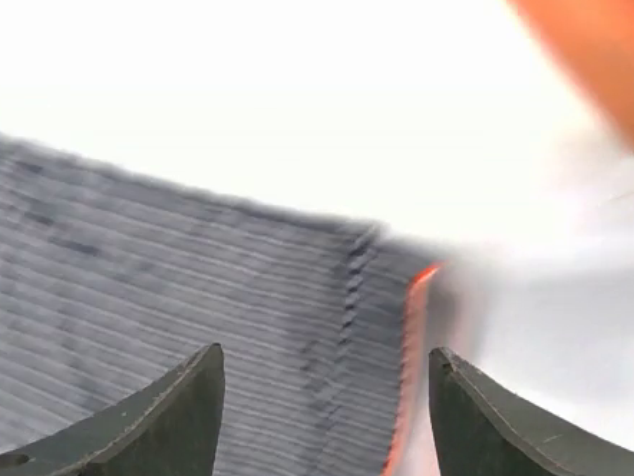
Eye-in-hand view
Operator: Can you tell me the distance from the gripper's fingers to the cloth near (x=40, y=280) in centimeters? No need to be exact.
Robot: 14
